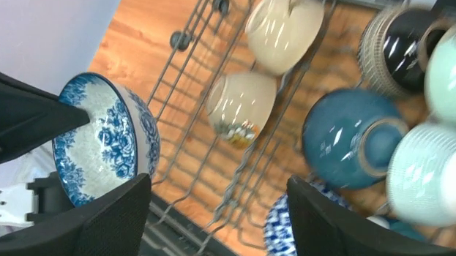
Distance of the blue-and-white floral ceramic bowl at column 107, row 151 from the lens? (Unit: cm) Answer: 29.6 cm or so.
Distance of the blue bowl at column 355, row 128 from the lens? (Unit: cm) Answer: 31.7 cm or so.
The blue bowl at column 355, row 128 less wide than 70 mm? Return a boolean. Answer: False
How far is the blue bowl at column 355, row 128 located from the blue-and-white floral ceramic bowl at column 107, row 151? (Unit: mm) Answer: Around 244 mm.
